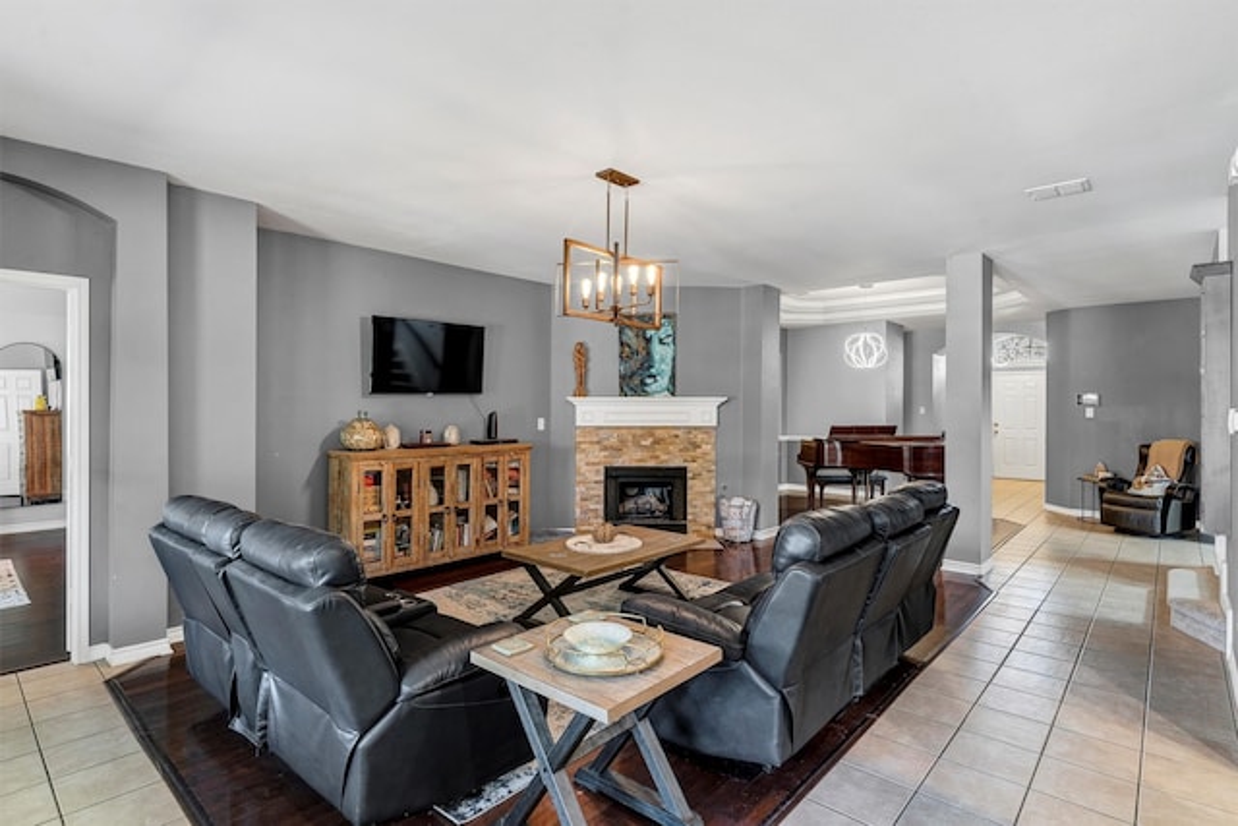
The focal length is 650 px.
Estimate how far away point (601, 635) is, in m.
2.02
